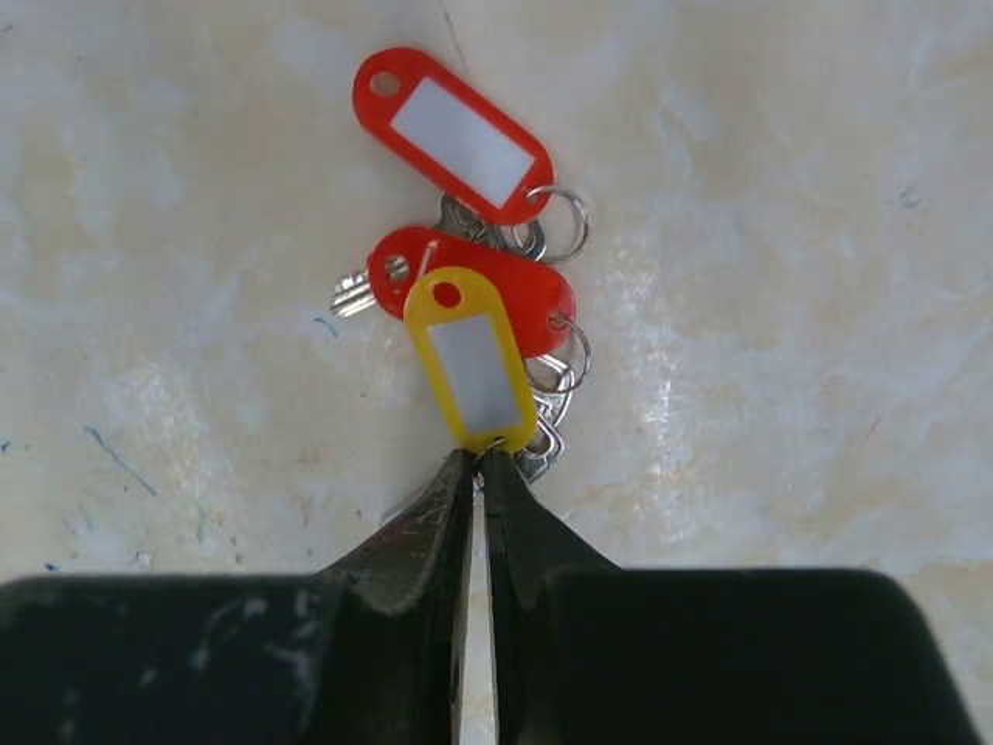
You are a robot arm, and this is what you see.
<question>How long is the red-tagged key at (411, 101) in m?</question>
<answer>0.049</answer>
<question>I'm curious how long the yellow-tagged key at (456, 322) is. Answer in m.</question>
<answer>0.044</answer>
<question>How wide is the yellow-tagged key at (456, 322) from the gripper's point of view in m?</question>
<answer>0.022</answer>
